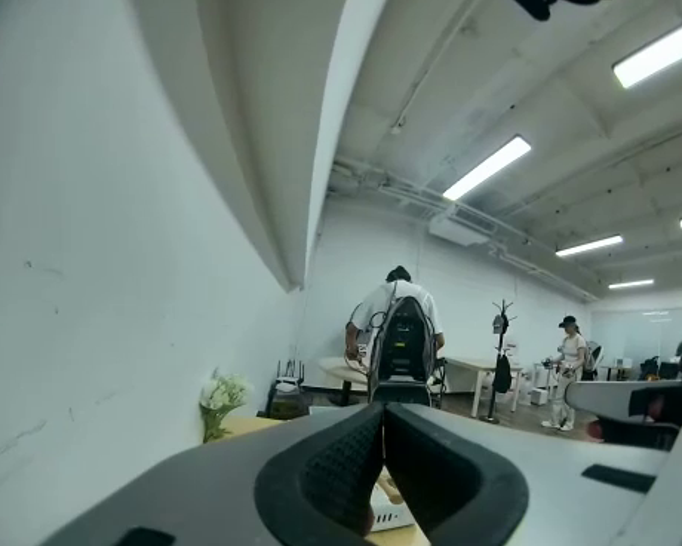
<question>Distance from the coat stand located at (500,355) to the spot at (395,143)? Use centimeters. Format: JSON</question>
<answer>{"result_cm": 299.6}</answer>
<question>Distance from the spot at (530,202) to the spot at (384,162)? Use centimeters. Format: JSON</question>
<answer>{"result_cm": 242.7}</answer>
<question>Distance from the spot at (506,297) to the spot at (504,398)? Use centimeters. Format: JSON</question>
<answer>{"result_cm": 201.1}</answer>
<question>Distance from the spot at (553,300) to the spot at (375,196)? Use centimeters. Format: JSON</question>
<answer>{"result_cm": 495.3}</answer>
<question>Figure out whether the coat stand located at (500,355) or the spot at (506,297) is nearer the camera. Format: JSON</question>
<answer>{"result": "coat stand located at (500,355)"}</answer>
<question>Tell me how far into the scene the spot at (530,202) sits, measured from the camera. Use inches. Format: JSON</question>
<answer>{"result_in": 109.4}</answer>
